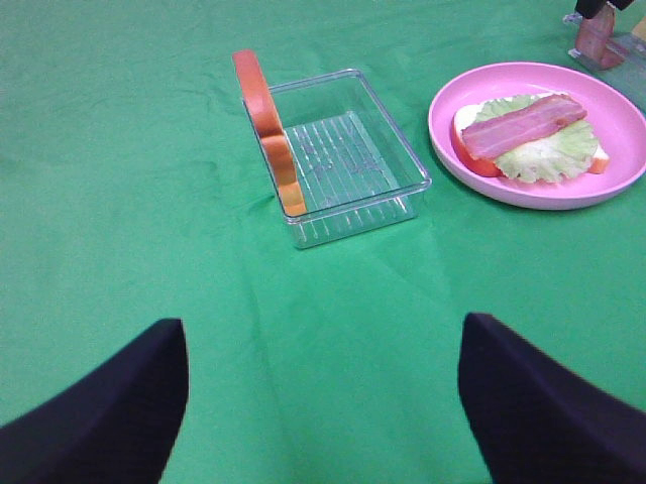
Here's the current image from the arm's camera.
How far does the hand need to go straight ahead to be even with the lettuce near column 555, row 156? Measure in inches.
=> 14 in.
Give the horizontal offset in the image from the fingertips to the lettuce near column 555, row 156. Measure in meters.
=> Right 0.23 m.
